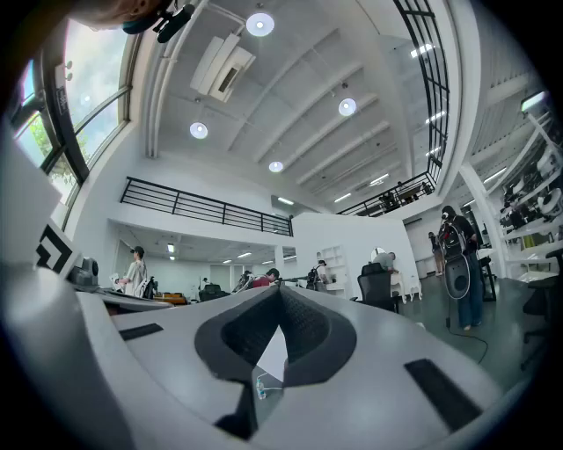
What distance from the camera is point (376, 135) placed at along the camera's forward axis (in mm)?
4369

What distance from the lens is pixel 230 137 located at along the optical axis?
435.3 cm

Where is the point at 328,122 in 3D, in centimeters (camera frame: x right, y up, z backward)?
(174.1, 375.7, -416.3)

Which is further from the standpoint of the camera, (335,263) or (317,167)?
(317,167)

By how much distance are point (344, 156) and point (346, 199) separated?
10.996 ft

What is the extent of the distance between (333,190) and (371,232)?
16.198 feet

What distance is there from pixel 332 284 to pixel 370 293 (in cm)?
211.5

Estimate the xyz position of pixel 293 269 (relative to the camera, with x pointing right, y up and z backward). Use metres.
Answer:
(0.611, -2.628, -7.094)

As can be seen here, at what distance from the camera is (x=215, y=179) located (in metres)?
4.419

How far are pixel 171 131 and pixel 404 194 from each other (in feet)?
29.978

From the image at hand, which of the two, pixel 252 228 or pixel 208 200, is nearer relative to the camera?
pixel 208 200

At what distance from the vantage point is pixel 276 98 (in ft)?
10.961

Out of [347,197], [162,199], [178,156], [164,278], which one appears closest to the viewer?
[162,199]

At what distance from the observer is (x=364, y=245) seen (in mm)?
3411

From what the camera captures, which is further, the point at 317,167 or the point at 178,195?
the point at 317,167

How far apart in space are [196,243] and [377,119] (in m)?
8.265

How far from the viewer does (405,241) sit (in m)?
2.644

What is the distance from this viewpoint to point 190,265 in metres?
6.217

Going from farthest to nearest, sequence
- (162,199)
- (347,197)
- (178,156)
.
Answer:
(347,197)
(178,156)
(162,199)

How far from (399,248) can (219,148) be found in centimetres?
697.1

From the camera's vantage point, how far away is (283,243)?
202.42 inches

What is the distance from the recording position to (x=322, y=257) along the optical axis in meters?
4.316

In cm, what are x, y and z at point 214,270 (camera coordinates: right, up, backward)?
(-393.6, -279.1, -693.0)
